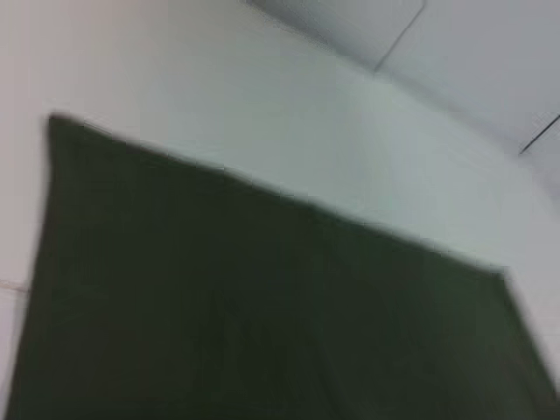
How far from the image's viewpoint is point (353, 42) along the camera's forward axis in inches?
33.49

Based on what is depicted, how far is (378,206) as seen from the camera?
0.59m

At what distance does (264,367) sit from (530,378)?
0.31 m

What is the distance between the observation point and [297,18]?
2.660ft

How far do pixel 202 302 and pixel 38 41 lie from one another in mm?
269

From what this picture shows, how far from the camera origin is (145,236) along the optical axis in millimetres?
362

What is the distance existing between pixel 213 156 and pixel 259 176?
0.05 meters

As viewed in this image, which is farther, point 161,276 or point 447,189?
point 447,189

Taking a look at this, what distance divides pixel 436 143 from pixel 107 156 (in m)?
0.60

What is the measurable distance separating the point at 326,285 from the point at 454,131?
61.7 cm

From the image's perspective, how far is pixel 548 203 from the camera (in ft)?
3.23

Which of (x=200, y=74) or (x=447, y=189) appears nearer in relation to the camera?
(x=200, y=74)

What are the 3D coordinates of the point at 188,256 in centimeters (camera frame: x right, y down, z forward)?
(-5.9, 3.0, 37.1)

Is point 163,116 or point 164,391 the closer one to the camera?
point 164,391

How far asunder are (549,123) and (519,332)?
610mm

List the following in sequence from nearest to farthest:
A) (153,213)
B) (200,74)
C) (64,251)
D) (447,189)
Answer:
1. (64,251)
2. (153,213)
3. (200,74)
4. (447,189)

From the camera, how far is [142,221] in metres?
0.37

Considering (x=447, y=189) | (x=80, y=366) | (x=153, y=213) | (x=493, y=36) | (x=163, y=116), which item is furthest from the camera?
(x=493, y=36)

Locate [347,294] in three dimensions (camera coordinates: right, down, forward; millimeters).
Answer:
(62, 68, 445)

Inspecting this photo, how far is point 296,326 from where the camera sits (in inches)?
15.18

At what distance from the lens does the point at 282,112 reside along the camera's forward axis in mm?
617

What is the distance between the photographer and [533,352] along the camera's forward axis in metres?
0.56

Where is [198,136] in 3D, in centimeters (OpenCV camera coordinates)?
(-6.9, -7.1, 48.6)
